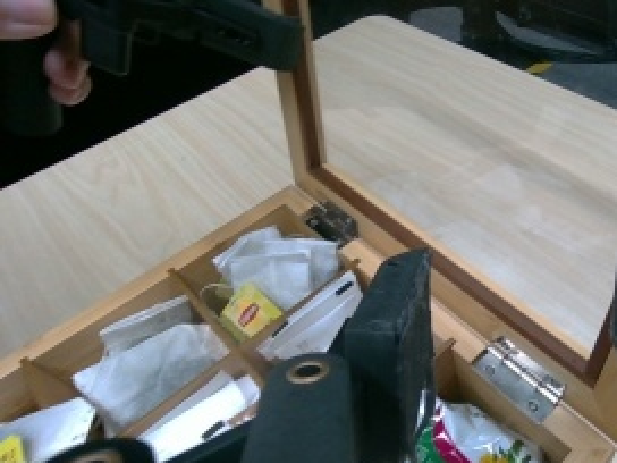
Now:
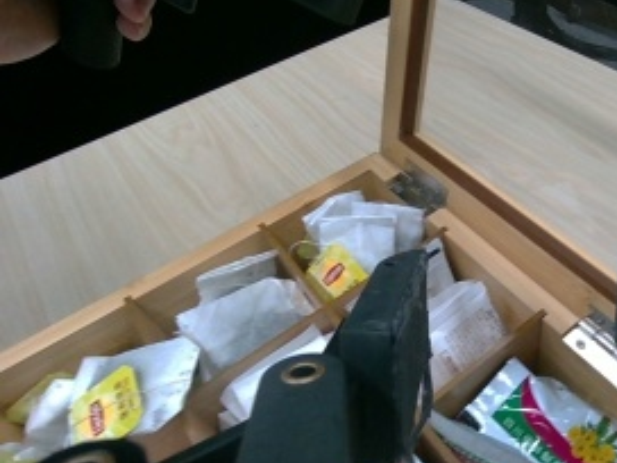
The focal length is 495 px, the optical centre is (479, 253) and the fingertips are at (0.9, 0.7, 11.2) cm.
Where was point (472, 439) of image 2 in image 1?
out of view
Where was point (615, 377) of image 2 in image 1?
[524, 402]
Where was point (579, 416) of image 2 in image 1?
[490, 443]
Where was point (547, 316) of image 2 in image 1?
[456, 344]
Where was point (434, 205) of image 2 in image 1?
[348, 236]
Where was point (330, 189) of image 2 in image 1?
[242, 227]
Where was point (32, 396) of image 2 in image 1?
out of view
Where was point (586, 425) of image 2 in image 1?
[497, 452]
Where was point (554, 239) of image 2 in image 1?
[459, 268]
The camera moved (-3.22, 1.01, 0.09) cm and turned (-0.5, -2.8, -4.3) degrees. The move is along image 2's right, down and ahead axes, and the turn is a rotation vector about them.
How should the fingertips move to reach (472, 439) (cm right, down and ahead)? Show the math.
Match in image 1: out of view, so can't triangulate
Estimated depth ≈ 18.3 cm
Right of the camera = (x − centre x) × depth / focal length = (472 − 479) × 18.3 / 495 = -0.3 cm
Down from the camera = (y − centre y) × depth / focal length = (439 − 253) × 18.3 / 495 = 6.9 cm
Offset = (right, down, depth) − fingertips = (-0.3, 6.9, 18.3) − (0.9, 0.7, 11.2) = (-1.2, 6.2, 7.1) cm
If I closed now, would that point be between the fingertips? no
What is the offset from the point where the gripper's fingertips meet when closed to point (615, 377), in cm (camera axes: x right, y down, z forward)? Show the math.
Match in image 1: (524, 402)
Lens distortion: small
With the camera's turn undone = (524, 402) rotated by (0.5, 2.8, 4.3) degrees = (537, 402)
Shift in x = 537 − 615 = -78 px
Pixels from centre = 537 − 479 = 58 px
Depth = (focal length × move right − pixels from centre × move ahead) / shift = (495 × (-3.22) − 58 × 0.09) / (-78) = (-1593.9 − 5.22) / (-78) = -1599.12 / (-78) = 20.5 cm
Right of the camera = (x − centre x) × depth / focal length = (615 − 479) × 20.5 / 495 = 5.6 cm
Down from the camera = (y − centre y) × depth / focal length = (377 − 253) × 20.5 / 495 = 5.1 cm
Offset = (right, down, depth) − fingertips = (5.6, 5.1, 20.5) − (0.9, 0.7, 11.2) = (4.7, 4.4, 9.3) cm
If I closed now, would that point be between the fingertips? no
